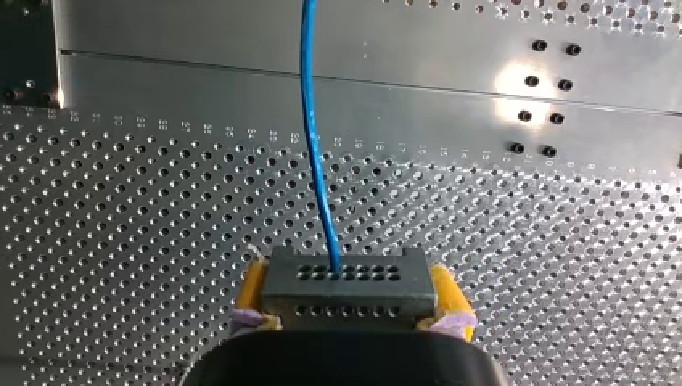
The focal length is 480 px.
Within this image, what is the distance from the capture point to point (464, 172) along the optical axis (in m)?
0.458

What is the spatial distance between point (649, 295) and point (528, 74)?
266 millimetres

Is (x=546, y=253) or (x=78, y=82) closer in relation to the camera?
(x=78, y=82)

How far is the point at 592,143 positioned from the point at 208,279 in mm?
392

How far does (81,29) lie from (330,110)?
0.732ft

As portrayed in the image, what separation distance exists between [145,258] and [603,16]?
0.475m

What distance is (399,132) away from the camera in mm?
446

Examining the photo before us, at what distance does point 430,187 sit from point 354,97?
0.367 feet

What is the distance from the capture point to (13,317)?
501 mm

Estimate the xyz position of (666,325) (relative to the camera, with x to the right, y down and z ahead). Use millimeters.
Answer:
(342, 126, 512)

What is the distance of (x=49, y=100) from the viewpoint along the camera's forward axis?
42.8 cm

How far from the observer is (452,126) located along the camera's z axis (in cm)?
44.4

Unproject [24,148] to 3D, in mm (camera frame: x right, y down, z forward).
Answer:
(-293, -53, 447)

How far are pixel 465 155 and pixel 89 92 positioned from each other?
345 mm

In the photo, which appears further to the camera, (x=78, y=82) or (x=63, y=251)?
(x=63, y=251)

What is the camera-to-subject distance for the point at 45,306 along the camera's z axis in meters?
0.497

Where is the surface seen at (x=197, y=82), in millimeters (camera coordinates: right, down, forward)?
(-129, -110, 430)

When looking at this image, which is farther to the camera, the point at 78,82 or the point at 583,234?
the point at 583,234

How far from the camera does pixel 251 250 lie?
481mm

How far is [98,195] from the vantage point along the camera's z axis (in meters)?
0.461

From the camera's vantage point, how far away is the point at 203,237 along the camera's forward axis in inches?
18.79
